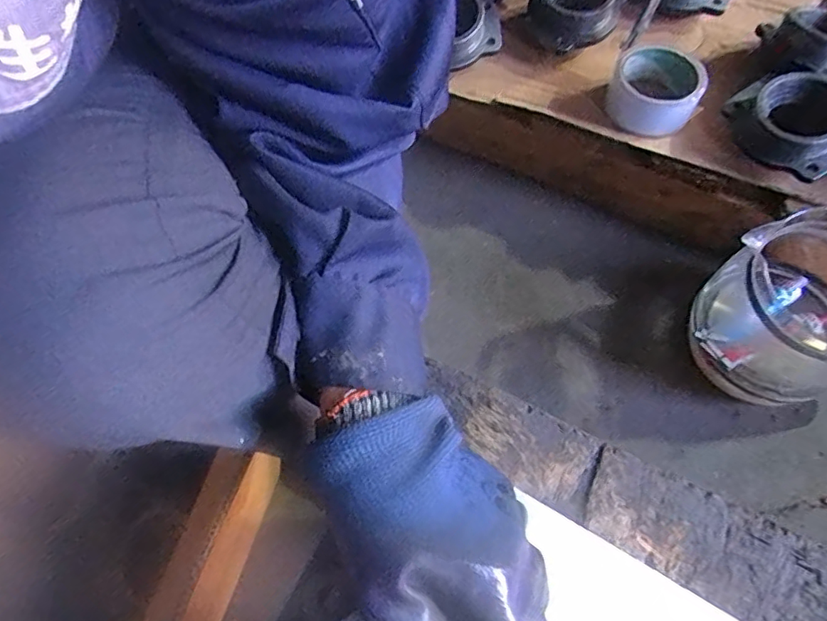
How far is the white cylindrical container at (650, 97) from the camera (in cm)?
62.0
